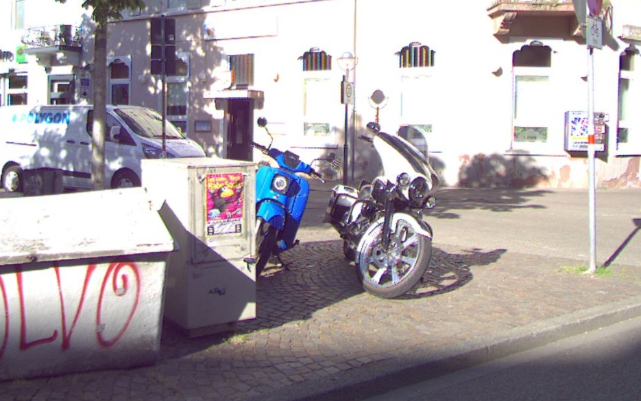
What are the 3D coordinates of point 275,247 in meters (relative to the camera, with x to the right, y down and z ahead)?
(-0.45, 0.44, 6.72)

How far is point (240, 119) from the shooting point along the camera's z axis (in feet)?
79.9

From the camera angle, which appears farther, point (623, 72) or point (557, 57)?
point (623, 72)

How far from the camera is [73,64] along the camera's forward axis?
26.5 m

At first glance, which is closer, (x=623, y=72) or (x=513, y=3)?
(x=513, y=3)

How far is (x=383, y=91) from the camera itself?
20.6 metres

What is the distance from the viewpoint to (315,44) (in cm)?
2147

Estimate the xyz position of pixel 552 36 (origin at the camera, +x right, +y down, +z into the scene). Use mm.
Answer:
(6369, -4437, 19660)

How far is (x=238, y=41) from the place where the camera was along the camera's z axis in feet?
74.5

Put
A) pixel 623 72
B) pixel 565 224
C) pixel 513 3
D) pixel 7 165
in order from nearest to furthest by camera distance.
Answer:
pixel 565 224 < pixel 7 165 < pixel 513 3 < pixel 623 72

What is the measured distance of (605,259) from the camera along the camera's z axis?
28.2 ft

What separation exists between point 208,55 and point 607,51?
1239 cm

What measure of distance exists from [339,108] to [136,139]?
9.62 meters

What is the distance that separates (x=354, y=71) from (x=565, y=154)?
631 cm

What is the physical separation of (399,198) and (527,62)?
14961 millimetres

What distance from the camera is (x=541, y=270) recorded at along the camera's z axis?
7308 mm

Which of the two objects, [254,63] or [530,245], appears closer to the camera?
[530,245]

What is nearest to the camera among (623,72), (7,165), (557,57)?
(7,165)

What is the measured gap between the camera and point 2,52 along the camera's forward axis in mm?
28442

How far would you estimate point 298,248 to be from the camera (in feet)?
25.0

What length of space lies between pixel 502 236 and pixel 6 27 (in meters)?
25.9

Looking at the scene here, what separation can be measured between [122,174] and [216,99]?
11.0 metres

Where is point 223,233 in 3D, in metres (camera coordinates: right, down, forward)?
(-0.64, 0.20, 4.39)
